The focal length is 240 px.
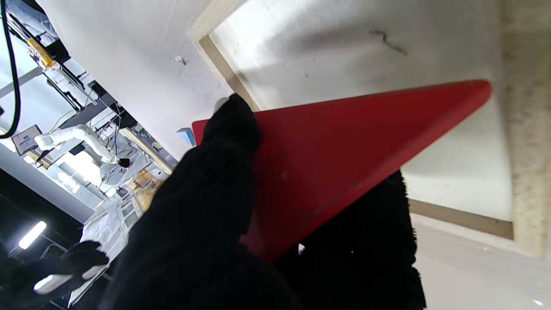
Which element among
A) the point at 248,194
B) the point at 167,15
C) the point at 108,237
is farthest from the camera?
the point at 108,237

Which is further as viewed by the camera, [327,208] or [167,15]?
[167,15]

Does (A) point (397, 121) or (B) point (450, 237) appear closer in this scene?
(A) point (397, 121)

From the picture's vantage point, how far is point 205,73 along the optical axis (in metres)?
0.205

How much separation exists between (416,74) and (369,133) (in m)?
0.031

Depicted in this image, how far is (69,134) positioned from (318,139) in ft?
8.589

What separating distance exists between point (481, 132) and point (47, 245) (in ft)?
17.171

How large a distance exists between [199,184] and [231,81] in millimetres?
122

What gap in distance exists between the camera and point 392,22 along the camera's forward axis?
0.079m

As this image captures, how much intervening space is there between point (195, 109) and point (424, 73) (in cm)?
25.8

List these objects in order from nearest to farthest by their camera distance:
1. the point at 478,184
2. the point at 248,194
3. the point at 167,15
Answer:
1. the point at 248,194
2. the point at 478,184
3. the point at 167,15

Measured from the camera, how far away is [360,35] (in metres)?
0.089

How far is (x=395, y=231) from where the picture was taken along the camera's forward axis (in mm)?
90

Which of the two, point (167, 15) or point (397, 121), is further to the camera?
point (167, 15)

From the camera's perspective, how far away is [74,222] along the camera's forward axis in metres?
4.237

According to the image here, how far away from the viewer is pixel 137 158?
2639 mm

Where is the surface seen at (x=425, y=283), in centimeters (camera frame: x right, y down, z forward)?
(15.3, 12.0, 22.8)

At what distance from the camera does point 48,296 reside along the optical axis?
0.114 meters

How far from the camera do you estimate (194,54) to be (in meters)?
0.191

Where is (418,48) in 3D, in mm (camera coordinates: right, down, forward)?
(51, -38, 80)

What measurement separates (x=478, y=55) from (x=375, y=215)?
60mm

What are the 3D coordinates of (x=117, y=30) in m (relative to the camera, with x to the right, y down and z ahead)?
(-0.173, -0.148, 0.265)

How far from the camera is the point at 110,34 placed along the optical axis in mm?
290
